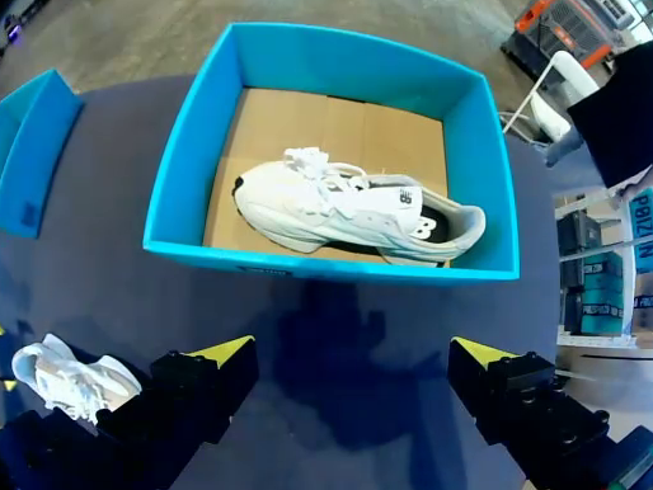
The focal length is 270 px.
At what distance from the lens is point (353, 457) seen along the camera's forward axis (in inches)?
11.94

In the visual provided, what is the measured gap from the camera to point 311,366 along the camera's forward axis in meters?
0.325

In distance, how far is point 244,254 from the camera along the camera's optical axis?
20.2 cm

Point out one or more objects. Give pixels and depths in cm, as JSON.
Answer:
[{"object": "white shoe", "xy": [356, 212], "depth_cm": 25.7}]

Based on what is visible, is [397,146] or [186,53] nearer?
[397,146]

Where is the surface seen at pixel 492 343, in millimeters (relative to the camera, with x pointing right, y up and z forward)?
(273, -167, 363)

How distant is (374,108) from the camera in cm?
40.0

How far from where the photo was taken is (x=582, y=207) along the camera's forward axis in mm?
951

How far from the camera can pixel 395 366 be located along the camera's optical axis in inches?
13.32

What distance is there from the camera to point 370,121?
1.296 feet

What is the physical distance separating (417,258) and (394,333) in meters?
0.119

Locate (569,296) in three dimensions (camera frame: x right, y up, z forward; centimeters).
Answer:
(129.9, -28.5, 97.8)

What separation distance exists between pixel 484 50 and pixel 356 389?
2797mm

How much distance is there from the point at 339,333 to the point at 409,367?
0.116 metres

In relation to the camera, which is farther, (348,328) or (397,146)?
(397,146)

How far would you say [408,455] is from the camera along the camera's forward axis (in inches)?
12.26

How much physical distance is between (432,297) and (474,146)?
23.1 cm
